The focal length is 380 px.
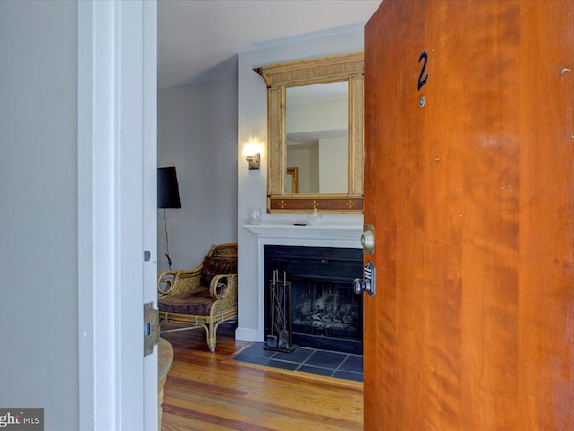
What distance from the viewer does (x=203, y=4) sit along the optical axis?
287 cm

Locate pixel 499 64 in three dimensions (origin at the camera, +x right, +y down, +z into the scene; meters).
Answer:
(0.40, -0.28, 0.71)

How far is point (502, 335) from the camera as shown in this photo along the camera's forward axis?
27.5 inches

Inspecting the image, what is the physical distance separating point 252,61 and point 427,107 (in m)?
3.18

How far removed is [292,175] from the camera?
3.66m

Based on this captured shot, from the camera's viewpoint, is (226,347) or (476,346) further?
(226,347)

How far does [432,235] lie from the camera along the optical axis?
2.95ft

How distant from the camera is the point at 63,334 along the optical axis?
67 centimetres

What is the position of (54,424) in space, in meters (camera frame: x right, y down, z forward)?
(-0.43, 0.39, 0.70)

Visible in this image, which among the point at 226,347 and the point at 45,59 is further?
the point at 226,347

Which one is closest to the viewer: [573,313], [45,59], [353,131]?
[573,313]

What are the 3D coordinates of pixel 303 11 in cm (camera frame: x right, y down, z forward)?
(13, -163, 302)

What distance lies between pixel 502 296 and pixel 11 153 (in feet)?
3.21

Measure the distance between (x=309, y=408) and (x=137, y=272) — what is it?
210 cm

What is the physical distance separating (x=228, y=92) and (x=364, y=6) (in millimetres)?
1951

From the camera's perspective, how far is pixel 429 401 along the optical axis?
91cm

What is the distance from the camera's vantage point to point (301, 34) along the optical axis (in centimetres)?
343

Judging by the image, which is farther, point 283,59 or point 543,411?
point 283,59

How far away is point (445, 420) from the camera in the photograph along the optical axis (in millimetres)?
854

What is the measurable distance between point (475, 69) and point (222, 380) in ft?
8.82

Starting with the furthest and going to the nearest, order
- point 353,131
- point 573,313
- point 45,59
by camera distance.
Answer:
1. point 353,131
2. point 45,59
3. point 573,313

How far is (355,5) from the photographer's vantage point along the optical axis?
295cm

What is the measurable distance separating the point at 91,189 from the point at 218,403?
7.30 feet
